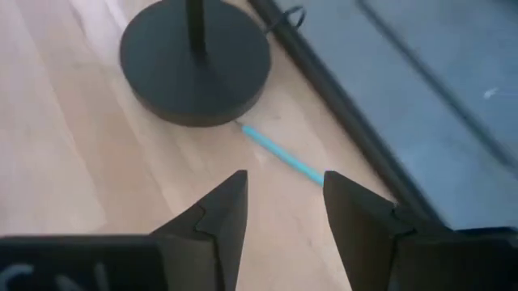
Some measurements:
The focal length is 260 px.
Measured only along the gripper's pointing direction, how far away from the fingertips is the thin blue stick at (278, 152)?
Approx. 15 centimetres.
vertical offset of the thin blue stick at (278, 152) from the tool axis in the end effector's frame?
Down: 4 centimetres.
